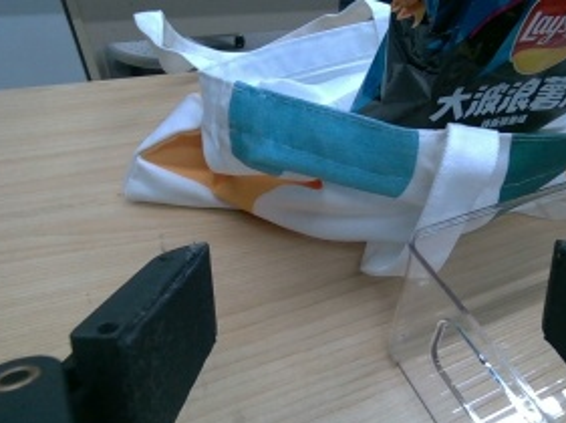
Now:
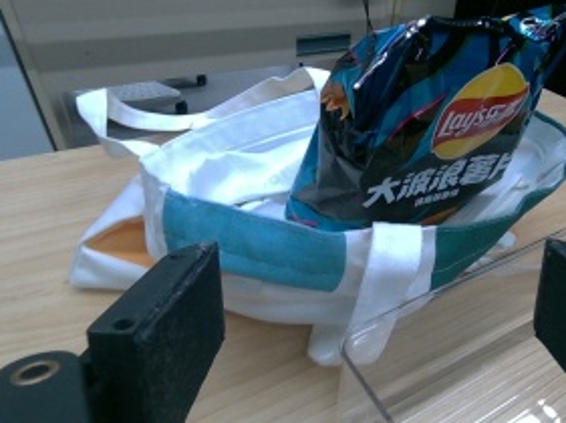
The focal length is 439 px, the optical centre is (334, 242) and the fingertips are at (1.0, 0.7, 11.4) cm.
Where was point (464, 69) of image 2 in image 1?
out of view
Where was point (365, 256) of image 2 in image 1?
[437, 159]
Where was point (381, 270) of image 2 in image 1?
[456, 169]
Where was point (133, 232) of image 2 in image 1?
[188, 148]
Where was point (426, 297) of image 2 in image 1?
[494, 209]
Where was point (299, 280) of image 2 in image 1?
[364, 182]
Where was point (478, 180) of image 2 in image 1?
[549, 106]
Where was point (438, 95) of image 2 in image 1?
out of view
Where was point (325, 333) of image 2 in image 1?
[381, 249]
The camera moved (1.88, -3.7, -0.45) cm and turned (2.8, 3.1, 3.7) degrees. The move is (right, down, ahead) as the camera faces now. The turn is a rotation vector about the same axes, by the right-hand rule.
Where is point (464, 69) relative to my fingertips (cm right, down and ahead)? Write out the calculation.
Match in image 1: out of view, so can't triangulate
Depth ≈ 19.9 cm
Right of the camera = (x - centre x) × depth / focal length = (464 - 334) × 19.9 / 439 = 5.9 cm
Down from the camera = (y - centre y) × depth / focal length = (69 - 242) × 19.9 / 439 = -7.8 cm
Offset = (right, down, depth) - fingertips = (5.9, -7.8, 19.9) - (1.0, 0.7, 11.4) = (4.9, -8.5, 8.5) cm
Would closing now pinch that exact spot? no
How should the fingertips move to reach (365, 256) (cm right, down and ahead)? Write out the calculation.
Match in image 1: (437, 159)
Lens distortion: small
With the camera's turn undone = (437, 159) rotated by (-2.8, -3.1, -3.7) degrees = (407, 176)
Parallax in y = 176 - 256 = -80 px
Pixels from centre = 176 - 242 = -66 px
Depth = (focal length × move down - pixels from centre × move ahead) / parallax = (439 × (-3.7) - (-66) × (-0.45)) / (-80) = (-1624.3 - 29.7) / (-80) = -1654 / (-80) = 20.7 cm
Right of the camera = (x - centre x) × depth / focal length = (365 - 334) × 20.7 / 439 = 1.5 cm
Down from the camera = (y - centre y) × depth / focal length = (256 - 242) × 20.7 / 439 = 0.7 cm
Offset = (right, down, depth) - fingertips = (1.5, 0.7, 20.7) - (1.0, 0.7, 11.4) = (0.5, 0.0, 9.3) cm
Would closing now pinch that exact spot? no
